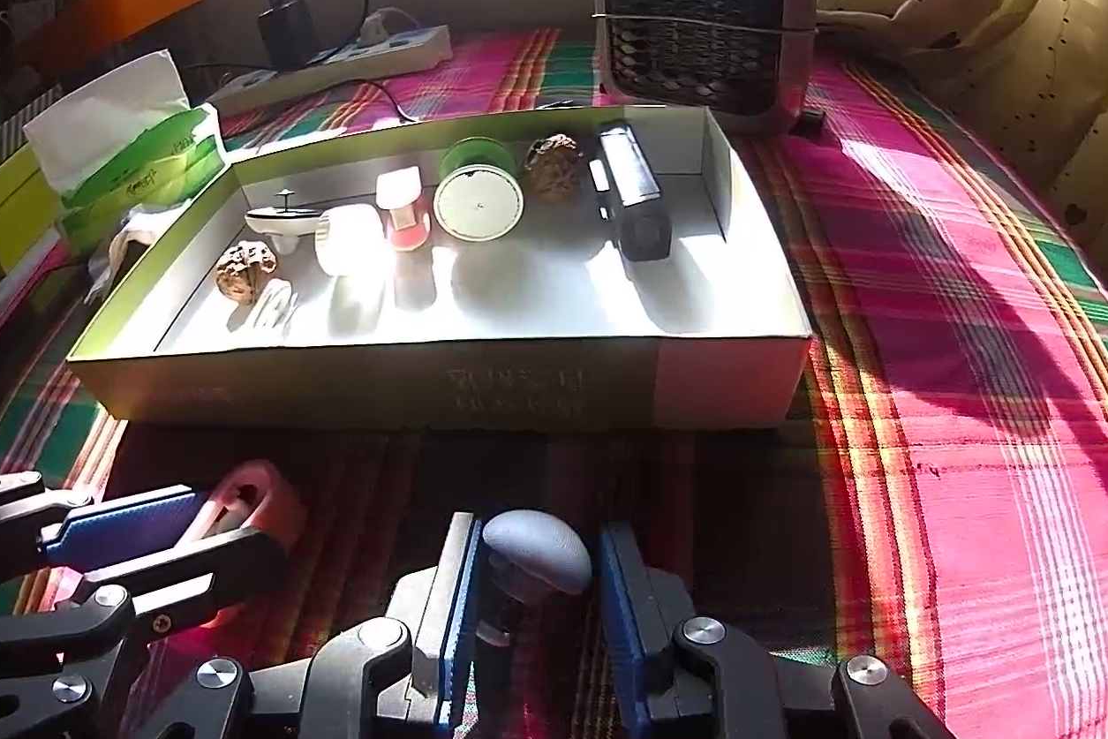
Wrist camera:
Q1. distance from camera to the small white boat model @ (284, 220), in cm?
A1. 20.7 cm

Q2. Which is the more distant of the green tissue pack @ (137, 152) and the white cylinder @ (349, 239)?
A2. the green tissue pack

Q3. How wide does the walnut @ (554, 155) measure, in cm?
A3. 2.3 cm

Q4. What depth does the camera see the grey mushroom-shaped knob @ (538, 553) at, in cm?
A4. 10.5 cm

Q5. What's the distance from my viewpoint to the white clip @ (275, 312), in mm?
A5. 196 mm

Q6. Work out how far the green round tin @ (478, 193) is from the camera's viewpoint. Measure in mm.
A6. 193 mm

